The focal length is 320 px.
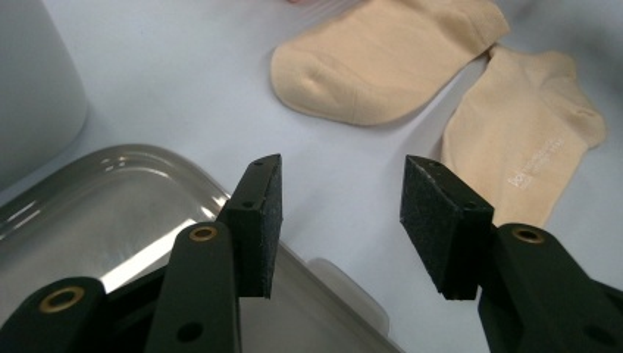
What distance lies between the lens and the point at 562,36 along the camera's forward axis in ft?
0.856

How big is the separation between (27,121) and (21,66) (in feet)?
0.069

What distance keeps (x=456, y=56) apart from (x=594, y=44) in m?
0.151

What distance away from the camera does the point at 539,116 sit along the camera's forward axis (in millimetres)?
207

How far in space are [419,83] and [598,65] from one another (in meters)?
0.177

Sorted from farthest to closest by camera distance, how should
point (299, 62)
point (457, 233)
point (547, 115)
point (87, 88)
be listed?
point (547, 115) → point (299, 62) → point (87, 88) → point (457, 233)

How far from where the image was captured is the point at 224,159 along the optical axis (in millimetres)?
147

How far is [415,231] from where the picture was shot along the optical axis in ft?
0.312

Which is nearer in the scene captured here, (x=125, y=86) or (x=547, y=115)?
(x=125, y=86)

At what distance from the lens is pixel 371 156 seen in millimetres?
166

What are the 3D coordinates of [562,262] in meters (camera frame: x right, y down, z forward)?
(0.049, 0.017, 0.061)

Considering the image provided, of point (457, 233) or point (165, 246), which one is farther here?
point (165, 246)

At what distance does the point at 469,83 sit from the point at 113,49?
0.209 m

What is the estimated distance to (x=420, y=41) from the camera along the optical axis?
0.705 ft

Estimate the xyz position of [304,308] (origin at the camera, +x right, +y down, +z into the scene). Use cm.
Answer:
(-0.2, 5.3, 12.6)

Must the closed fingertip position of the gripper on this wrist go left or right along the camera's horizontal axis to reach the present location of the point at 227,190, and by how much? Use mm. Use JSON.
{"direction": "left", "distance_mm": 47}

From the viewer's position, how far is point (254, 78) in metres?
0.170

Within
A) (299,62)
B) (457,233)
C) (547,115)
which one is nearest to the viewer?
(457,233)

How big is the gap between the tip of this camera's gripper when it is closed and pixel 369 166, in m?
0.056

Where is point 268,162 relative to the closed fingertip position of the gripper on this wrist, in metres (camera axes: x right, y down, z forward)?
(-0.024, -0.011, -0.014)

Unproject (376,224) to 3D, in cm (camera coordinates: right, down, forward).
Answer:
(3.2, 2.3, 15.1)

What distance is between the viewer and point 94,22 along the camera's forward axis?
6.35 inches

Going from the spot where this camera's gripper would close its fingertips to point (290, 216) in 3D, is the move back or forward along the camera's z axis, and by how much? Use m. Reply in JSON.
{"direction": "forward", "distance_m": 0.030}

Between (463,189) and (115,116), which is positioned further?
(115,116)

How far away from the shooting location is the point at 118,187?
129 mm

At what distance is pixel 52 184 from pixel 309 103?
0.388 ft

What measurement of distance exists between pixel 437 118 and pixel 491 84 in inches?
1.82
